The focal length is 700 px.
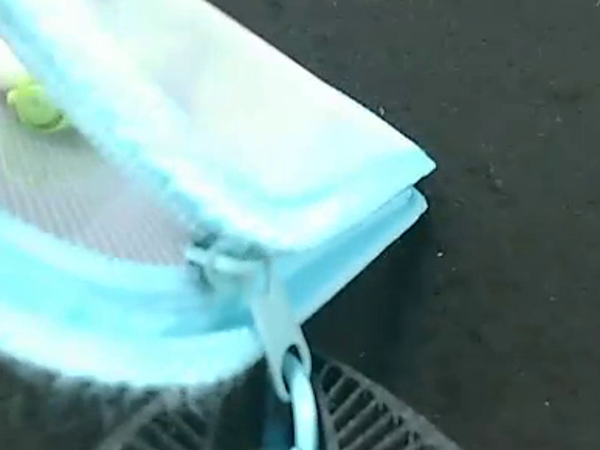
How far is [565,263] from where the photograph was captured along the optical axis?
257 millimetres

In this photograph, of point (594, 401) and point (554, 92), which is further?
point (554, 92)

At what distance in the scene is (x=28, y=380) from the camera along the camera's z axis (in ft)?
0.66

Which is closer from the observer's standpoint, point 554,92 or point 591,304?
point 591,304

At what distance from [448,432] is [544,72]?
0.19 meters

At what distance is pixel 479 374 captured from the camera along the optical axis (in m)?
0.22

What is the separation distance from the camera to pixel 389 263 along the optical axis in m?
0.24

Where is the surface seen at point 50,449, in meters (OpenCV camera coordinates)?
(-0.068, 0.061, 0.191)

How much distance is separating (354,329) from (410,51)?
14.6 cm

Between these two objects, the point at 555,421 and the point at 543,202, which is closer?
the point at 555,421

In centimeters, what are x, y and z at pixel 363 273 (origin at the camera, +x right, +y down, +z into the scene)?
(2.2, 1.7, 24.1)

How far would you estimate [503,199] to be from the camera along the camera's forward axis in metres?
0.27

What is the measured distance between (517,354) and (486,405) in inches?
0.93

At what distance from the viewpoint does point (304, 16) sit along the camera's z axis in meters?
0.32

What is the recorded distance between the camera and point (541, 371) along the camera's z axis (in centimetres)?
22.7

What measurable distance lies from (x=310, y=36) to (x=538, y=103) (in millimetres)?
104

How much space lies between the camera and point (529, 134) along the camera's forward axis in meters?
0.30

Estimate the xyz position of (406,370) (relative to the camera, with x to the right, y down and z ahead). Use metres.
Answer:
(0.034, 0.046, 0.220)

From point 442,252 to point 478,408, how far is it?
0.197 feet

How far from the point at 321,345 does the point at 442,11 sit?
0.627ft

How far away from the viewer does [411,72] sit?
1.013 ft
